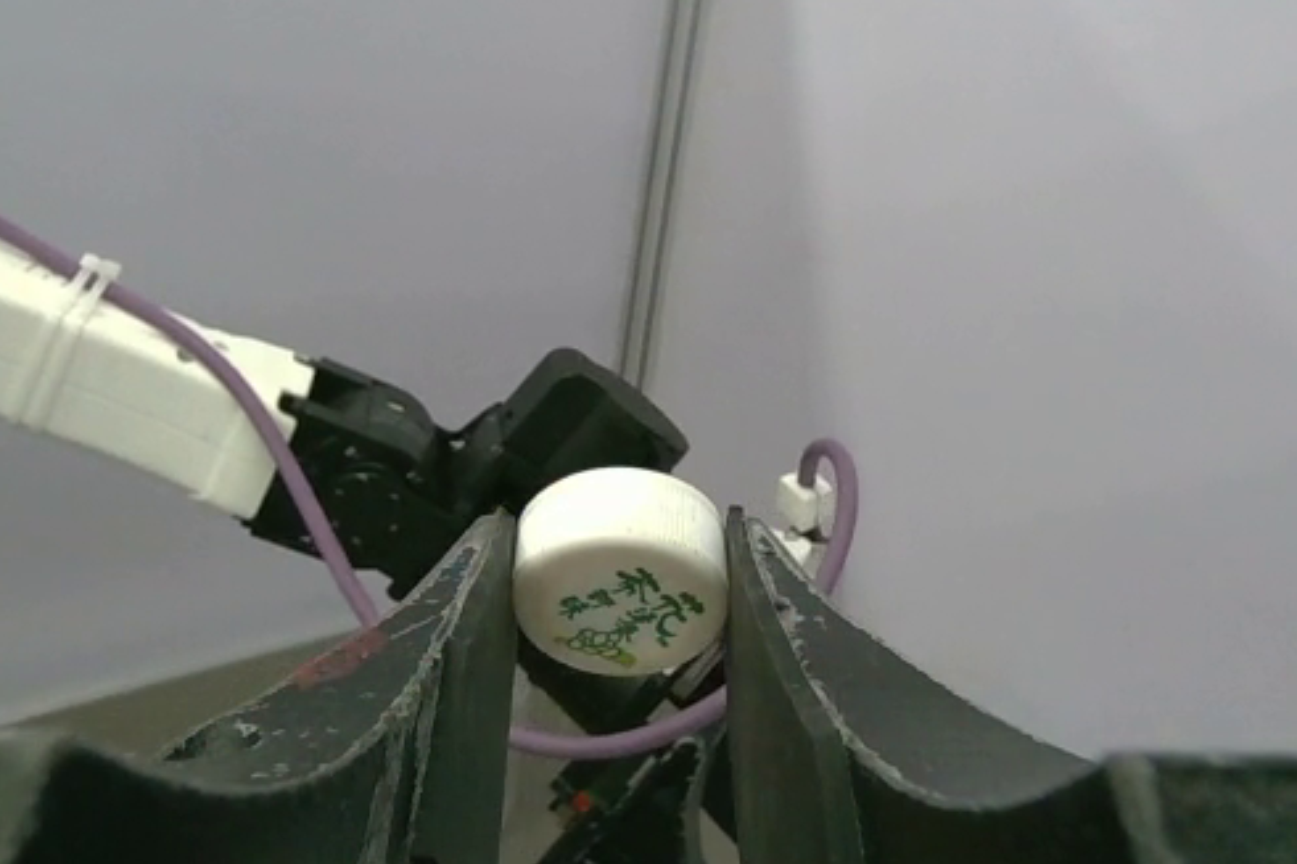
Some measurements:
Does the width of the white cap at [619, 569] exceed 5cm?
No
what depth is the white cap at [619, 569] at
Maybe 129mm.
